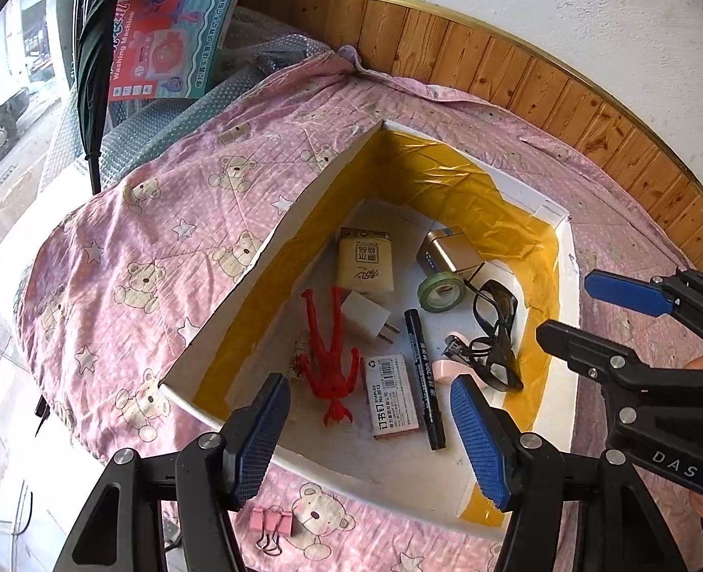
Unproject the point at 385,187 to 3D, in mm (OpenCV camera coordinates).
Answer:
(40, -117, 355)

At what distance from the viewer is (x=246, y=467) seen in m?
0.070

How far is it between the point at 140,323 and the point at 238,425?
0.251m

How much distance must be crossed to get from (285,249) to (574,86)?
0.672 m

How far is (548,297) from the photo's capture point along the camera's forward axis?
0.826ft

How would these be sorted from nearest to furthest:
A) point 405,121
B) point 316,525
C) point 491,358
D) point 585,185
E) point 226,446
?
point 226,446 → point 316,525 → point 491,358 → point 405,121 → point 585,185

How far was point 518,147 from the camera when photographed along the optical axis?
1.783 feet

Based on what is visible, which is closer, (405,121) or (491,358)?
(491,358)

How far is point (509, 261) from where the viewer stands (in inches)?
13.75

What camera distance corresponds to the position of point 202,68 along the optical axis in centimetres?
44.5

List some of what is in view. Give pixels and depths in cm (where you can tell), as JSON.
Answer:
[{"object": "folded dark umbrella", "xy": [93, 55]}, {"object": "box", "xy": [319, 182], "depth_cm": 23.2}, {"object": "pink bear-print cloth", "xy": [167, 238], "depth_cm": 31.3}, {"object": "toy carton", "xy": [167, 29]}, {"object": "gold tin", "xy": [449, 253], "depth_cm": 30.0}]

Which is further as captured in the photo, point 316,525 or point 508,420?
point 316,525

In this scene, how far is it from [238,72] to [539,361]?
68.5 centimetres

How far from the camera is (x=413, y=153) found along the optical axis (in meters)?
0.304

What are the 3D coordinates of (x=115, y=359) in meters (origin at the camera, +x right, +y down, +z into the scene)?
(-0.231, 0.068, 0.232)

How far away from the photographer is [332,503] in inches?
7.98

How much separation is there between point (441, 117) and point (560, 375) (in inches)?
21.10

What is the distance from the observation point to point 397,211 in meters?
0.373
